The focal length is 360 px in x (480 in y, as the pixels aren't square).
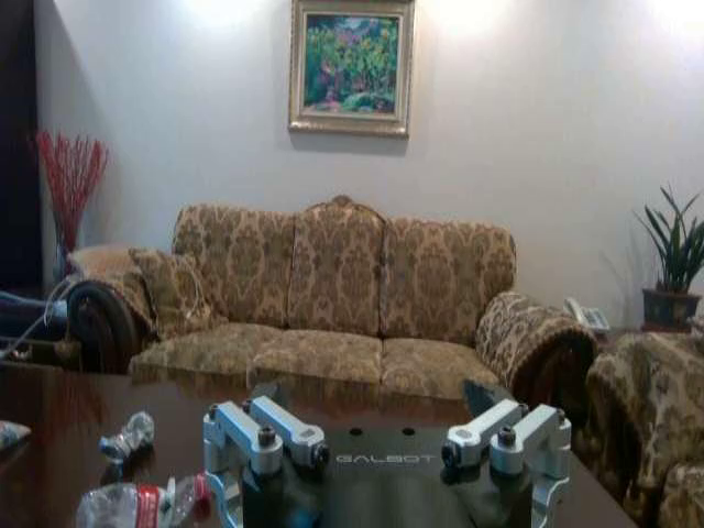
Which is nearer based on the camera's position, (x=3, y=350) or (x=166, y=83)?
(x=3, y=350)

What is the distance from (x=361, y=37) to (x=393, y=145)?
545 millimetres

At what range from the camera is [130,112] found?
2.433 meters

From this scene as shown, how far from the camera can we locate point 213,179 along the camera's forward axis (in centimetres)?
240.6

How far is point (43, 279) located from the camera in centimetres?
253.6

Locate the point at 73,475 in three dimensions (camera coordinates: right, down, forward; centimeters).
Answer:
(-50.5, 28.1, 63.5)

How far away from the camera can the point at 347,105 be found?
2.305 meters

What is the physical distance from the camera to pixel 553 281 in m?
2.246

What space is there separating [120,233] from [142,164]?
395mm

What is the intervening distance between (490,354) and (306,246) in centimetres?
107.8

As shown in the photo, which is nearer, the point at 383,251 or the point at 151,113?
the point at 383,251

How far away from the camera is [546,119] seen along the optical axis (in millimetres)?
2197

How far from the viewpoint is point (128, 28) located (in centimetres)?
240.4

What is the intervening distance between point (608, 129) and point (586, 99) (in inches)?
7.56

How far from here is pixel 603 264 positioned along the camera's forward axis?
7.273 feet

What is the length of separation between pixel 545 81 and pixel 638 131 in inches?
23.80

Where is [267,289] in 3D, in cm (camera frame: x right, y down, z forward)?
(-49.6, 9.4, 204.4)

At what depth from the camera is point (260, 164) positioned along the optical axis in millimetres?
2377

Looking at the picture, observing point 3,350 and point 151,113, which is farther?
point 151,113

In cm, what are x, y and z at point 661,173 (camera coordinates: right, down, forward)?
(187.5, -43.0, 215.6)

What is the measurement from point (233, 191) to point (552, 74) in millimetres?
2105
